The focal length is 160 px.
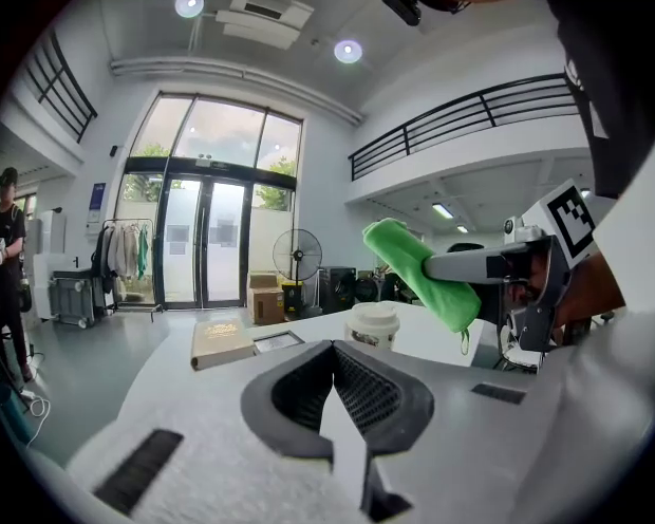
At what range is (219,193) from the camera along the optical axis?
2.551 m

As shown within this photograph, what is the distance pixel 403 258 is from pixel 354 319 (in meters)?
0.134

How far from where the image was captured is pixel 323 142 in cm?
338.6

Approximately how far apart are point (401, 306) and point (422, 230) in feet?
20.335

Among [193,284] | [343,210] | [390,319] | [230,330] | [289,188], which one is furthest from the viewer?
[343,210]

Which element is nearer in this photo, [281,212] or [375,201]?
[281,212]

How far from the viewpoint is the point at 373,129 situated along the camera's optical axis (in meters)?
3.164

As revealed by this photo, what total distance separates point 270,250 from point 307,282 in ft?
3.302

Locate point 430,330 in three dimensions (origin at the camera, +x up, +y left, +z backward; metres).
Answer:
(-0.275, -0.413, -0.543)

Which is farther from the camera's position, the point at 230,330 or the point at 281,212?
the point at 281,212

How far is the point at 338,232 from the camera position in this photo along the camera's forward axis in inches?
147.10

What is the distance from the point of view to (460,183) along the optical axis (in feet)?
7.836

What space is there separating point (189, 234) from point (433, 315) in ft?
11.400

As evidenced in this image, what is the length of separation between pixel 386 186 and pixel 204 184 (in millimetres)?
3427

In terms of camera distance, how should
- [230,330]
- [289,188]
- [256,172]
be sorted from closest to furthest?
[230,330] < [256,172] < [289,188]

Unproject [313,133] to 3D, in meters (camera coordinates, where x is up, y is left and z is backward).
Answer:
(3.092, 0.355, -3.220)

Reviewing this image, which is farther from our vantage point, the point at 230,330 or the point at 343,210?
the point at 343,210

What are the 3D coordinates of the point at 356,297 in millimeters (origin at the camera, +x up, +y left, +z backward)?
(-704, -575, -3084)

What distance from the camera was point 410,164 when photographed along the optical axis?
2302 millimetres

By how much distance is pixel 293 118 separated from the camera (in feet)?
10.418

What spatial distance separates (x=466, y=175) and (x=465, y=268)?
3.463 meters

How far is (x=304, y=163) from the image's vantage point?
124.87 inches

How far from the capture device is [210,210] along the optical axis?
98.19 inches
